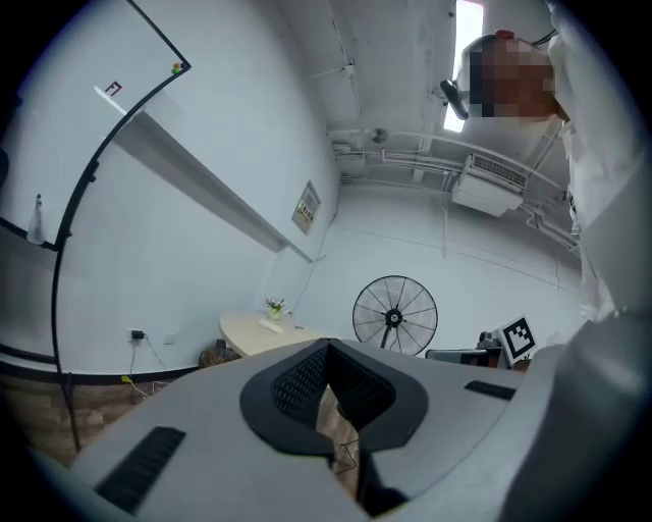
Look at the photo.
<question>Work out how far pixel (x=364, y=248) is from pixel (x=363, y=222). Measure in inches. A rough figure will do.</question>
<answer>17</answer>
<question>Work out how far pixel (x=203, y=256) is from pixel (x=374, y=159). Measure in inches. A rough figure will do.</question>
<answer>98</answer>
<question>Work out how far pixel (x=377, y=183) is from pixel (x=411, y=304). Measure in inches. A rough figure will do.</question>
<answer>84</answer>
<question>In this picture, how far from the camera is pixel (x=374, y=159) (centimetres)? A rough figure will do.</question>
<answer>205</answer>
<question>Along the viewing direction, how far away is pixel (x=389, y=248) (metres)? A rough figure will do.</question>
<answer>2.14</answer>
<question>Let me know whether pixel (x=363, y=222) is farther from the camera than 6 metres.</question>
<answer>No.</answer>
